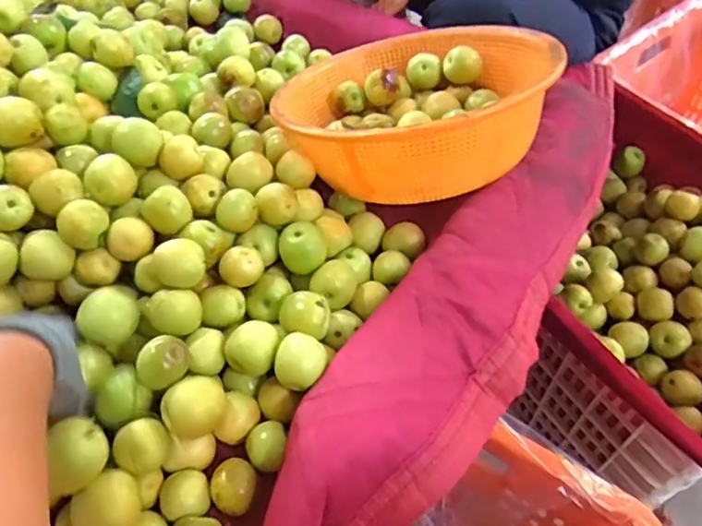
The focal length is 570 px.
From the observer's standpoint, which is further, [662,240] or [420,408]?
[662,240]

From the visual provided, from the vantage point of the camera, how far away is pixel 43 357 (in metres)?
0.298

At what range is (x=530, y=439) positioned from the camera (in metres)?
0.505

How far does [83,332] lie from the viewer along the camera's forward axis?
41.6 cm

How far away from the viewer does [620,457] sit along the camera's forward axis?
23.96 inches

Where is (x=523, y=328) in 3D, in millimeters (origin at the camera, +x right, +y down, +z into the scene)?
(141, 53, 468)

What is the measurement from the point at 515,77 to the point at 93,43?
42.4 cm

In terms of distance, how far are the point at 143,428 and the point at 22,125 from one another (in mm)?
265

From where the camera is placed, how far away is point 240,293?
0.459 meters

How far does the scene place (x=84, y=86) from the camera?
1.804ft

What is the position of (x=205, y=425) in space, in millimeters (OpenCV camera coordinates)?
(-100, 112, 391)

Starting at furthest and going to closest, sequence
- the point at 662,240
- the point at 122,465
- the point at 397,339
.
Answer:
the point at 662,240 → the point at 397,339 → the point at 122,465

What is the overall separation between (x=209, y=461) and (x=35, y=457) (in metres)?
0.178

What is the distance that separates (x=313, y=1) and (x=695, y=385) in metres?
0.637

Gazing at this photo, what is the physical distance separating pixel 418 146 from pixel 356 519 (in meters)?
0.283

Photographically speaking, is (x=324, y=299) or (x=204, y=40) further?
(x=204, y=40)

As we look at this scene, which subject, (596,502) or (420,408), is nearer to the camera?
(420,408)

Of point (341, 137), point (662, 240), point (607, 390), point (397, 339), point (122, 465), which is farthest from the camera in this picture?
point (662, 240)

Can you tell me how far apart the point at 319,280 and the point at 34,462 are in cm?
25.7

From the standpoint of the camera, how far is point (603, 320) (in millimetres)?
660

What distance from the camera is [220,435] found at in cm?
42.1

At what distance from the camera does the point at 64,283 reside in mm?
467

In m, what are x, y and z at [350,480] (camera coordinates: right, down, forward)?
(0.000, 0.146, 0.382)
